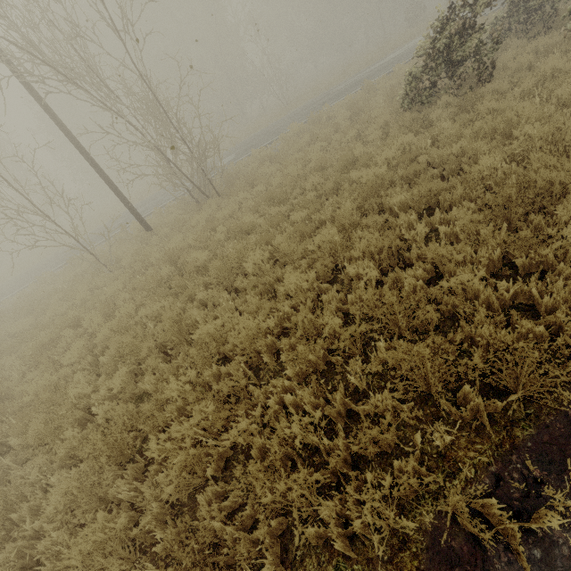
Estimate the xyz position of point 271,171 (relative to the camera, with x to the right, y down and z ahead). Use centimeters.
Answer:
(-58, -475, 1193)

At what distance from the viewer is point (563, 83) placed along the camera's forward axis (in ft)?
19.2

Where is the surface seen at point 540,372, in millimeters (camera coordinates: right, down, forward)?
(2147, 733, 2406)

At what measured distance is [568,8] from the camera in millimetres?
7340

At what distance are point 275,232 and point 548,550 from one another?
650cm

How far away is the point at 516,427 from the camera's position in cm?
260

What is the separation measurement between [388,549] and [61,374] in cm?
746

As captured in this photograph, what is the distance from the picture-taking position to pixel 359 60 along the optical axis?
28.6 metres

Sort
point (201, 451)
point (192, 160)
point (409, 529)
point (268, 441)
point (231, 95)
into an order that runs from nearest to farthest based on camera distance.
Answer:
1. point (409, 529)
2. point (268, 441)
3. point (201, 451)
4. point (192, 160)
5. point (231, 95)

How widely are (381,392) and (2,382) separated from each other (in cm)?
969

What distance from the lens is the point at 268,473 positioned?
8.94ft

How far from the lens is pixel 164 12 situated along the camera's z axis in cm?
2622

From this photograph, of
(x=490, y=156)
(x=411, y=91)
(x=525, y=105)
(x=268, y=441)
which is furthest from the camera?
(x=411, y=91)

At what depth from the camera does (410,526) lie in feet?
7.17

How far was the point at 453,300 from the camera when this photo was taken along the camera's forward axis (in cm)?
352

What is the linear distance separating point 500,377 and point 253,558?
9.86ft

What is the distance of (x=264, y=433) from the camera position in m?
3.34

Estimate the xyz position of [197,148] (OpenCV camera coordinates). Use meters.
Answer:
(-3.65, -5.69, 11.87)

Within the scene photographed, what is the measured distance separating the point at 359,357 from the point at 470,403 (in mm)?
1337

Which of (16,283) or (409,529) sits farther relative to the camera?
(16,283)

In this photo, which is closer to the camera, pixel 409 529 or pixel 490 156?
pixel 409 529

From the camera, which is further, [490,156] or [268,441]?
[490,156]

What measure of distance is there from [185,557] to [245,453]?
1.10 meters
